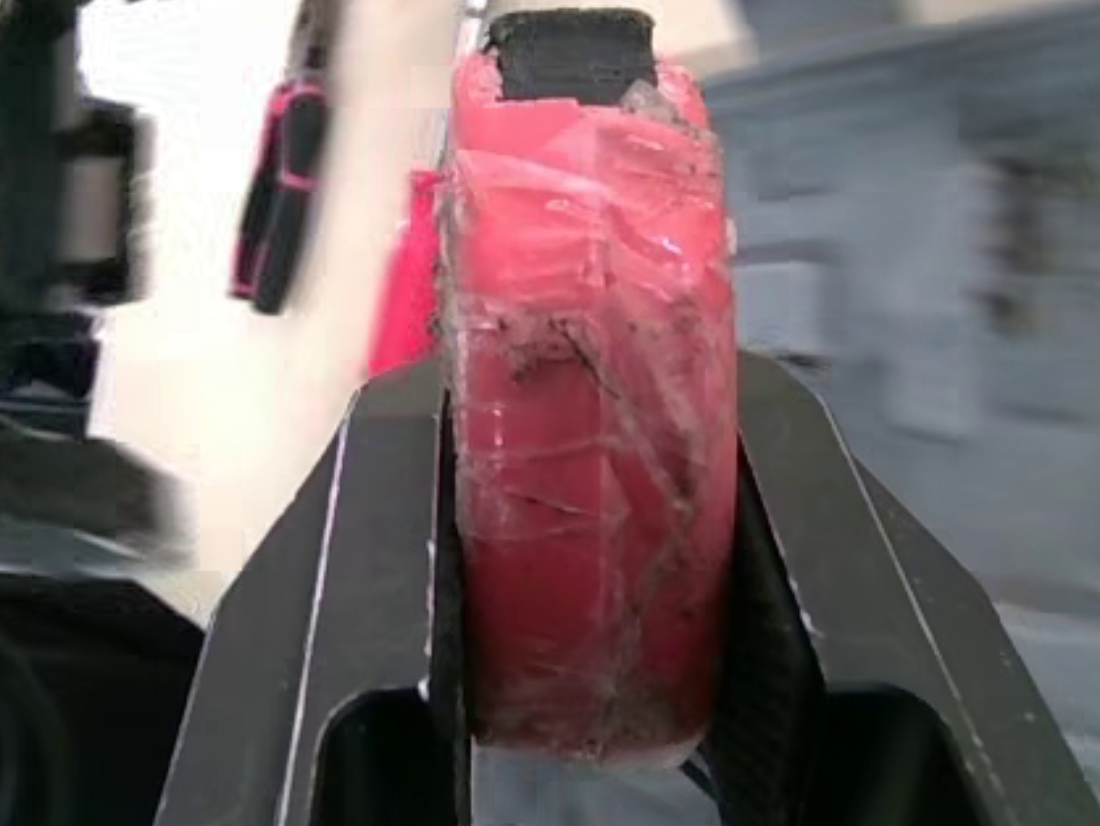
The width across the tape roll at pixel (588, 253) works out to 18 millimetres.
The object referred to as the tape roll at pixel (588, 253) is roughly 54 millimetres long.
